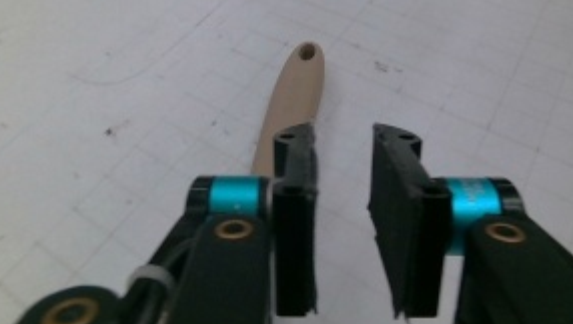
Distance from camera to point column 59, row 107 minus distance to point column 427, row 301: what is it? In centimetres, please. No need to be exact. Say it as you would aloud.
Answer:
Fifteen centimetres
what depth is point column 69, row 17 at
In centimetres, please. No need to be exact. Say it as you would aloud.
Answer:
Twenty-seven centimetres
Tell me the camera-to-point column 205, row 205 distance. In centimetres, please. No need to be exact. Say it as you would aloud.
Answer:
Eight centimetres
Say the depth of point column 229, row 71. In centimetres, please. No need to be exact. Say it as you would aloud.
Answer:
Twenty-four centimetres
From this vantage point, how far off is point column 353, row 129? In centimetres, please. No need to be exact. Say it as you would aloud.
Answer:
Twenty-two centimetres
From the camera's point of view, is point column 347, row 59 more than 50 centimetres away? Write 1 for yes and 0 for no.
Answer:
0
